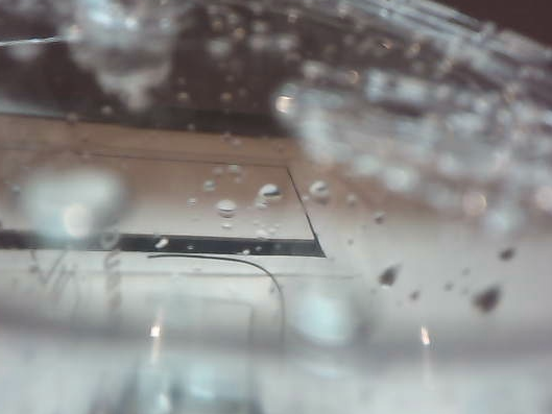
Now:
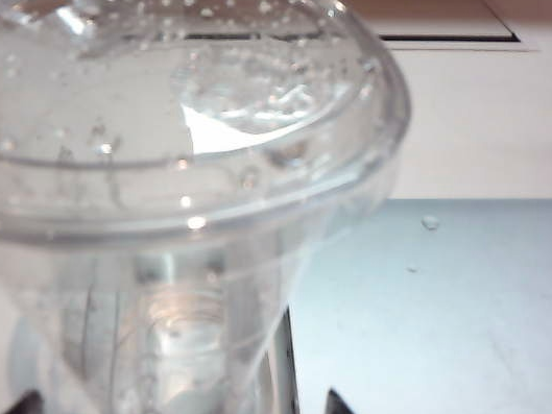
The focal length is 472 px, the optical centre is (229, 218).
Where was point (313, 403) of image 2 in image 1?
out of view
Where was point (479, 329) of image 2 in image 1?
out of view
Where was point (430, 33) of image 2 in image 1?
[191, 234]
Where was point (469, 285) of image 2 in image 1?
out of view
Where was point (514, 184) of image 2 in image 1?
out of view
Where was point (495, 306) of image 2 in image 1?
out of view
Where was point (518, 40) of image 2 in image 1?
[321, 250]
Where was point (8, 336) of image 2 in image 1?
out of view
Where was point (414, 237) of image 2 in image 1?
out of view
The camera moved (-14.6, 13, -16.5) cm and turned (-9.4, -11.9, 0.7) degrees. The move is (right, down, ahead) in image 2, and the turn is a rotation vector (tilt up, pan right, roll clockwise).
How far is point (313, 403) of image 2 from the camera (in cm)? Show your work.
In image 1: out of view, so can't triangulate
Estimated depth ~ 16.8 cm
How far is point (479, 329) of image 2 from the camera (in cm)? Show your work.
In image 1: out of view, so can't triangulate
Estimated depth ~ 18.8 cm
